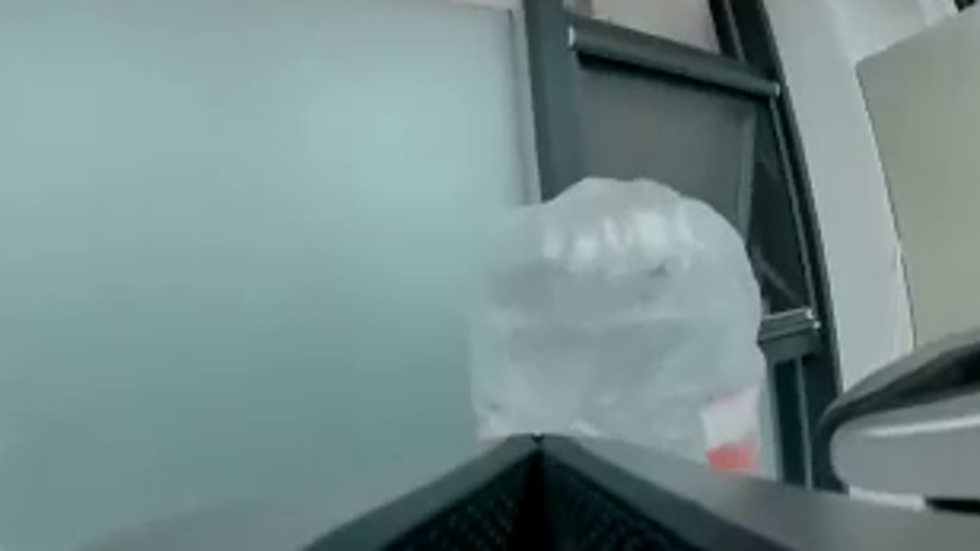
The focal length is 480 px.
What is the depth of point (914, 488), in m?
0.120
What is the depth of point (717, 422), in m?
0.328
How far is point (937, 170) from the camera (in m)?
1.088
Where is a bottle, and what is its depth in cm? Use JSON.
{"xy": [612, 323], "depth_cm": 33.0}
